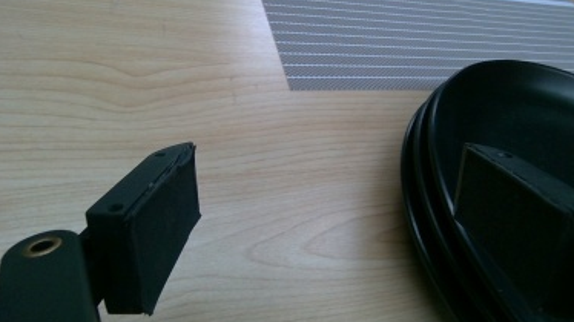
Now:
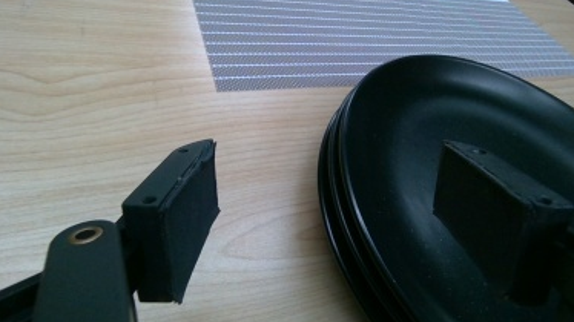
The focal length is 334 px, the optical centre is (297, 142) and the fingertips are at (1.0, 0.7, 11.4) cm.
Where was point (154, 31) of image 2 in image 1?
[228, 29]
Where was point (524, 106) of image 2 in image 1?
out of view
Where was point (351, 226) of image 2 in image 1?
[444, 228]
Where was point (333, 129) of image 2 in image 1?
[417, 132]
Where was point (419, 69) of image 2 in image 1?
[499, 75]
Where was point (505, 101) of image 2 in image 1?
out of view
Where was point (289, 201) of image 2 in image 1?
[366, 202]
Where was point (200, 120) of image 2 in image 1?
[275, 117]
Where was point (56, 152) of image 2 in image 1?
[146, 142]
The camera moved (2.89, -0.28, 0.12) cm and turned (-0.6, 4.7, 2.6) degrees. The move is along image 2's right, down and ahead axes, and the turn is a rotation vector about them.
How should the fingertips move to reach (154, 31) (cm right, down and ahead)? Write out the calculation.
Same point in image 1: (228, 29)
Lens distortion: small
Without the rotation = (228, 29) rotated by (0.6, -4.7, -2.6) degrees = (193, 27)
Shift in x = 193 - 154 = 39 px
Pixels from centre = 193 - 297 = -104 px
Depth = (focal length · move right - pixels from centre · move ahead) / shift = (334 · 2.89 - (-104) · 0.12) / 39 = (965.26 - (-12.48)) / 39 = 977.74 / 39 = 25.1 cm
Right of the camera ≈ -10.9 cm
Down from the camera ≈ -8.4 cm
Offset = (right, down, depth) - fingertips = (-10.9, -8.4, 25.1) - (1.0, 0.7, 11.4) = (-11.9, -9.1, 13.7) cm
Between the fingers? no
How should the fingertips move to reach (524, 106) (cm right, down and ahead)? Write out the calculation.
Same point in image 1: out of view, so can't triangulate
Depth ≈ 23.4 cm
Right of the camera = (x - centre x) · depth / focal length = (524 - 297) · 23.4 / 334 = 15.9 cm
Down from the camera = (y - centre y) · depth / focal length = (106 - 142) · 23.4 / 334 = -2.5 cm
Offset = (right, down, depth) - fingertips = (15.9, -2.5, 23.4) - (1.0, 0.7, 11.4) = (14.9, -3.2, 12.0) cm
Between the fingers? no
